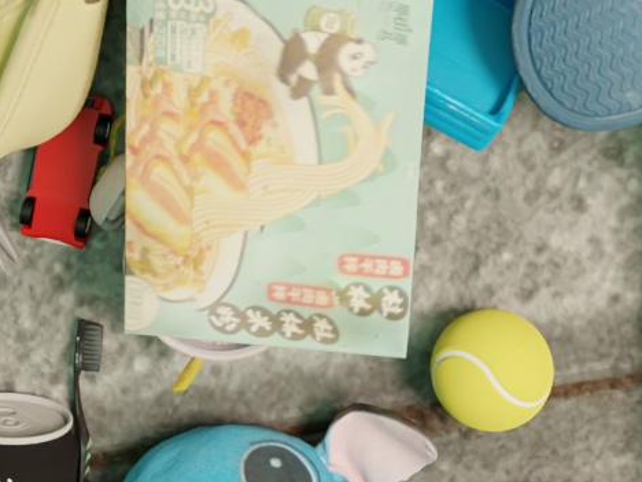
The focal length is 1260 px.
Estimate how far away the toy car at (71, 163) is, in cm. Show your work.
Edges: (93, 96), (62, 244)
Physical size ≈ 8.4 cm
Apparent size = √((93 - 62)² + (244 - 96)²) = 151 px
Depth = focal length · physical size / apparent size = 1260 · 8.4 / 151 = 70.1 cm
